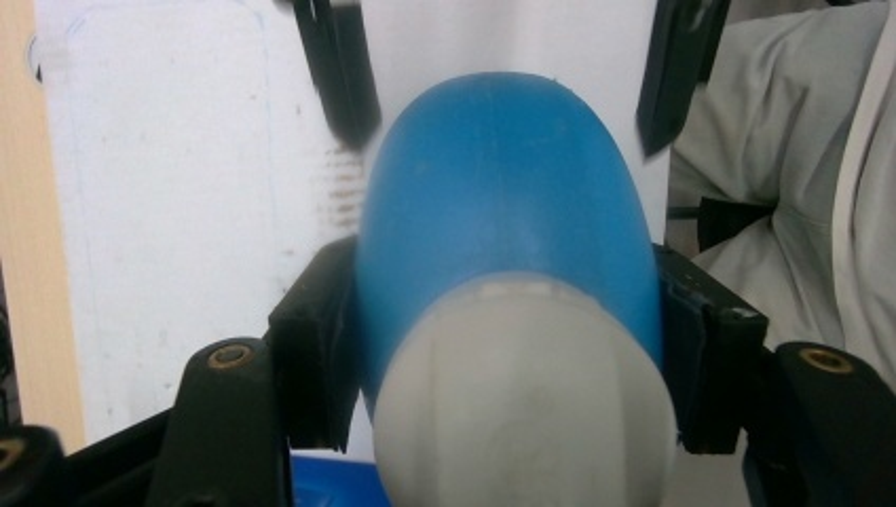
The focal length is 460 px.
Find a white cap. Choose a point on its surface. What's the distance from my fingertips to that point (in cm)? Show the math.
Where the fingertips would meet: pixel (487, 284), depth ~ 11.4 cm
White cap: pixel (525, 419), depth ~ 6.0 cm
Ahead = object depth - fingertip depth = 6.0 - 11.4 = -5.4 cm
Right of the fingertips ~ 0.0 cm
Down from the fingertips ~ 1.4 cm
Total distance = sqrt(ahead**2 + right**2 + down**2) = sqrt((-5.4)**2 + 0.0**2 + 1.4**2) = 5.6 cm
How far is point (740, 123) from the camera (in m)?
0.42
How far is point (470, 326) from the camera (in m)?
0.06
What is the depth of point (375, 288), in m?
0.08
